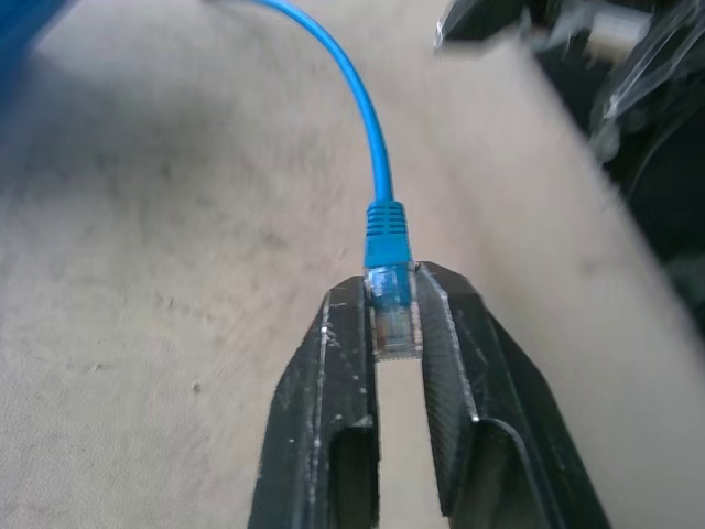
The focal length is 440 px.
**Question:** How much distance separates the camera from pixel 257,373? Tell me briefly.
**Answer:** Measured from the camera, pixel 257,373 is 0.11 metres away.

**Question:** Which is the closer of the two, pixel 54,422 or pixel 514,384? Use a full sentence.
**Answer:** In the depth comparison of pixel 54,422 and pixel 514,384, the closer one is pixel 514,384.

**Question:** How far is pixel 308,222 from where the picture was taken? Tell me briefly.
**Answer:** Pixel 308,222 lies at roughly 0.15 metres from the camera.

**Question:** From this vantage point, how far off is pixel 106,476? Tell me briefly.
**Answer:** The photo places pixel 106,476 at a depth of 0.09 metres.

**Question:** Depth reading at pixel 477,392? Use a full sentence.
**Answer:** Relative to the camera, pixel 477,392 sits at a depth of 0.06 metres.

